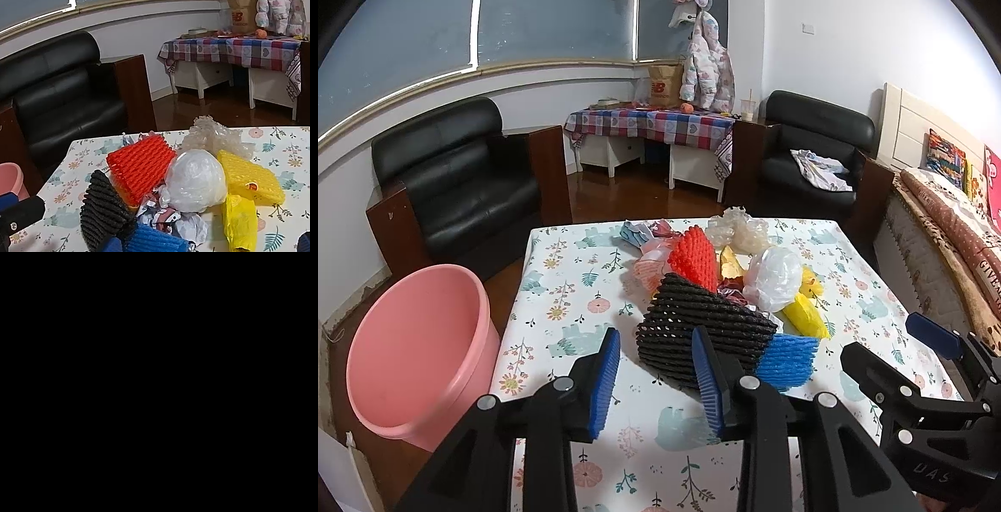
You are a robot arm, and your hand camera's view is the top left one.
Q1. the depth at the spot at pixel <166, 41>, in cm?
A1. 218.8 centimeters

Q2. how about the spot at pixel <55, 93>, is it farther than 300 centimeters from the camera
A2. no

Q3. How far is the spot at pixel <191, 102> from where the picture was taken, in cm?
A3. 205.2 centimeters

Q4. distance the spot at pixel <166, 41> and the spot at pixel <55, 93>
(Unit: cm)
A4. 118.6 centimeters

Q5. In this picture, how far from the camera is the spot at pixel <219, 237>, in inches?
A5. 8.2 inches

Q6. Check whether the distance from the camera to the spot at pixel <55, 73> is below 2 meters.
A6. yes

